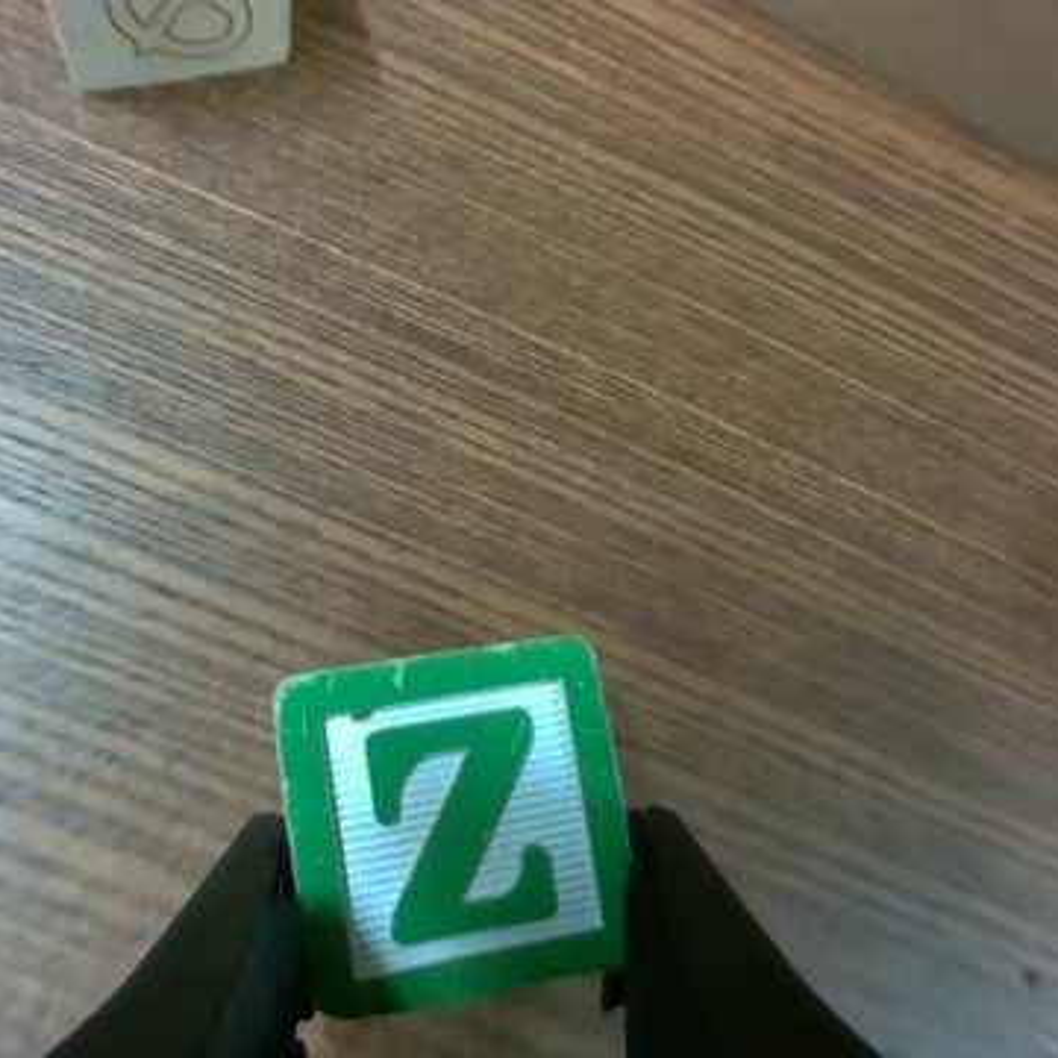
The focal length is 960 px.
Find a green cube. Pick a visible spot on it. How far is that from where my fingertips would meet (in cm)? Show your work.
Where the fingertips would meet: pixel (455, 870), depth ≈ 9.5 cm
Green cube: pixel (448, 747), depth ≈ 9.0 cm
Ahead = object depth − fingertip depth = 9.0 − 9.5 = -0.5 cm
Right of the fingertips ≈ -0.1 cm
Down from the fingertips ≈ -1.3 cm
Distance = √(ahead² + right² + down²) = √((-0.5)² + (-0.1)² + (-1.3)²) = 1.4 cm
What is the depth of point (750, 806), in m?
0.126
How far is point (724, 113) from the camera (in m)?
0.146
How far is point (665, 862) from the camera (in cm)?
8.1
